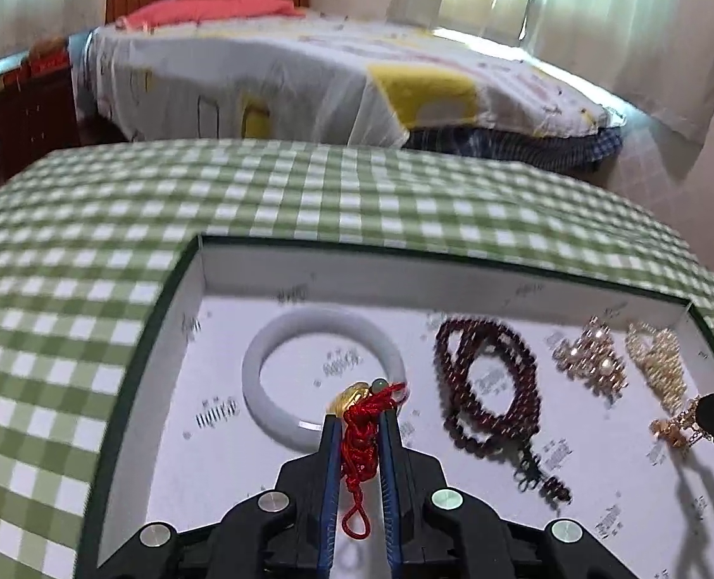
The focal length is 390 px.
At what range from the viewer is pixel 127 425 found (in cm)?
10.6

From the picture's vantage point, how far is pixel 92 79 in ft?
4.386

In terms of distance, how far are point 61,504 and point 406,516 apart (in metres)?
0.136

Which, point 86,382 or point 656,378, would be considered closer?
point 86,382

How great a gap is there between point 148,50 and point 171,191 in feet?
3.165

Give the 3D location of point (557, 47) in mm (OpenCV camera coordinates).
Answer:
(837, -1060, 1255)

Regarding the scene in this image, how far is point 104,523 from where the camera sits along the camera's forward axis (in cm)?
8.1

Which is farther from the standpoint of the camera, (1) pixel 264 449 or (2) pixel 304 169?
(2) pixel 304 169

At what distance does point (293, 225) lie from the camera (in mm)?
253

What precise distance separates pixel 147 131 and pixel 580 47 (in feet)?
5.326

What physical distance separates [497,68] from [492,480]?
1.097 m

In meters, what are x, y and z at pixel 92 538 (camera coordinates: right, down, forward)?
(-0.076, 0.068, 0.074)

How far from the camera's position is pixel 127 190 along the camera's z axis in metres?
0.267

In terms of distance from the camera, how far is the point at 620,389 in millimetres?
178

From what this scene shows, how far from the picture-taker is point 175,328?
152 mm

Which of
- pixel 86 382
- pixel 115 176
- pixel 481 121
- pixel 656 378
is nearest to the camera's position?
pixel 86 382

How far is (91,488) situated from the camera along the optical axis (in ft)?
0.271

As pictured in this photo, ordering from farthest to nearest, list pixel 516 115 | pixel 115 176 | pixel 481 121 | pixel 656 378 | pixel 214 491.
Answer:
pixel 516 115, pixel 481 121, pixel 115 176, pixel 656 378, pixel 214 491

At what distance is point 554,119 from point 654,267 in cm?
69.7

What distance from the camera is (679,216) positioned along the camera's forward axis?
121.5 centimetres

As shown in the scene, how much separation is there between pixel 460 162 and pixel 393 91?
0.401 feet

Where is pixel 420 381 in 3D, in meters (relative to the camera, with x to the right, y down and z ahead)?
(0.029, 0.041, 0.170)

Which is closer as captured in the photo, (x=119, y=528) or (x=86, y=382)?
(x=119, y=528)
